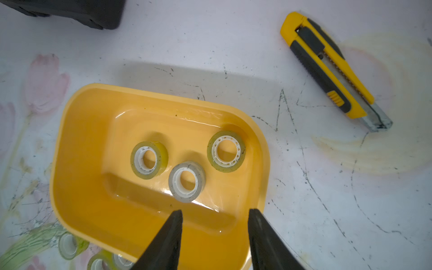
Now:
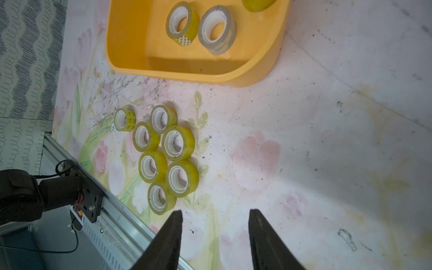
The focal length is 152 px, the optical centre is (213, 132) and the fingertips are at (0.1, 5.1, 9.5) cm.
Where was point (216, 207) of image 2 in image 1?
out of view
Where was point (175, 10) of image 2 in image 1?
[141, 147]
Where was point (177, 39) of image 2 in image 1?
[145, 178]
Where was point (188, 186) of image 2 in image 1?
out of view
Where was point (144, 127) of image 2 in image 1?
[104, 260]
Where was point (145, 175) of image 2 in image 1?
out of view
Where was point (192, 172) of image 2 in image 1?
out of view
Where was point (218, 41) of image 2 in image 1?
[190, 196]
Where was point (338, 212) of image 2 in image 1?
out of view
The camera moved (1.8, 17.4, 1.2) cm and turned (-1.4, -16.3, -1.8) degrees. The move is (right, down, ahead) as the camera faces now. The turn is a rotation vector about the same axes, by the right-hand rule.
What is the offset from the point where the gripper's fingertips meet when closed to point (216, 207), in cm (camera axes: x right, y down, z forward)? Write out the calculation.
Match in image 1: out of view, so can't triangulate
Depth ≈ 20.2 cm
Right of the camera ≈ 0.5 cm
Down from the camera ≈ 9.3 cm
Offset = (right, down, depth) - fingertips = (0.5, 9.3, 20.2) - (0.1, 5.1, 9.5) = (0.4, 4.2, 10.7) cm
Would the fingertips close on that exact spot? no
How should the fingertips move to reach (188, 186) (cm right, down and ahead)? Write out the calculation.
Match in image 1: out of view, so can't triangulate
Depth ≈ 20.3 cm
Right of the camera ≈ -3.3 cm
Down from the camera ≈ 6.7 cm
Offset = (right, down, depth) - fingertips = (-3.3, 6.7, 20.3) - (0.1, 5.1, 9.5) = (-3.4, 1.6, 10.8) cm
Would the fingertips close on that exact spot? no
